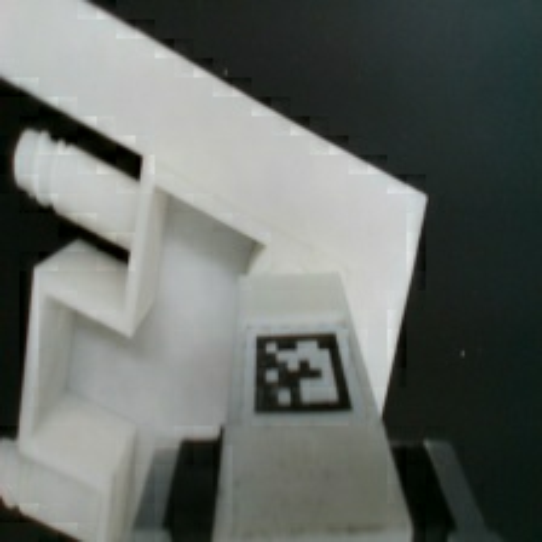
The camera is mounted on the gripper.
**Question:** I want to know how far the surface at (414,429) is from the camera.
**Answer:** Its depth is about 0.166 meters.

**Question:** I want to know how far the surface at (110,332) is from the camera.
**Answer:** Its depth is about 0.160 meters.

**Question:** I want to know how far the surface at (318,180) is from the camera.
**Answer:** Its depth is about 0.124 meters.

**Question:** I want to know how far the surface at (296,93) is from the camera.
**Answer:** Its depth is about 0.150 meters.

**Question:** I want to know how far the surface at (129,470) is from the camera.
**Answer:** Its depth is about 0.164 meters.

**Question:** I want to know how far the surface at (427,209) is from the camera.
**Answer:** Its depth is about 0.155 meters.

**Question:** What is the depth value of the surface at (279,61)?
**Answer:** Estimated at 0.148 meters.

